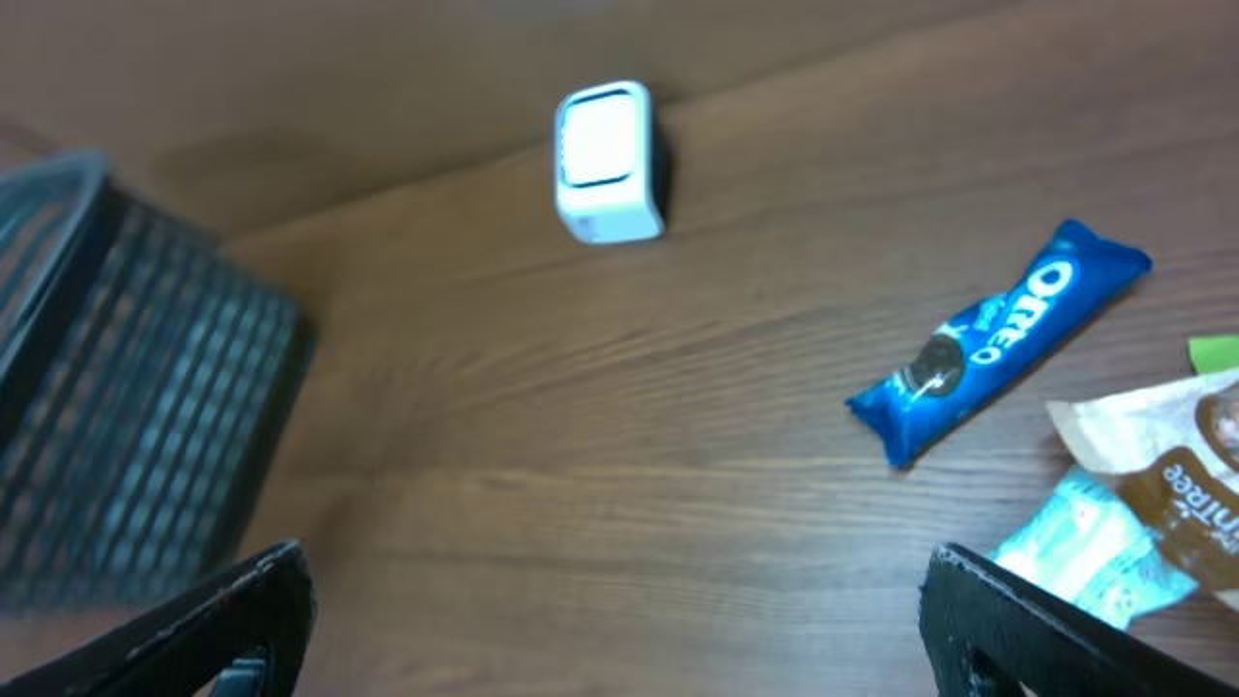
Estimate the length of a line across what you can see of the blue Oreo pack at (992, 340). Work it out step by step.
Actual span: about 18.4 cm
Opposite edges: (877, 435), (1112, 242)
Span in pixels = sqrt((1112 - 877)^2 + (435 - 242)^2) = 304 px
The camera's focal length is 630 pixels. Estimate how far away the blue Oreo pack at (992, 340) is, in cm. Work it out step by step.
Distance from the camera = focal length * actual span / span in pixels = 630 * 18.4 / 304 = 38.1 cm
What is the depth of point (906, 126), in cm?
51.4
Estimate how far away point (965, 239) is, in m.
0.46
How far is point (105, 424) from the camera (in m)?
0.56
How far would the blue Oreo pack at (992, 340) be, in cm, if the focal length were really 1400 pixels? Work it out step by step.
Distance from the camera = focal length * actual span / span in pixels = 1400 * 18.4 / 304 = 84.7 cm
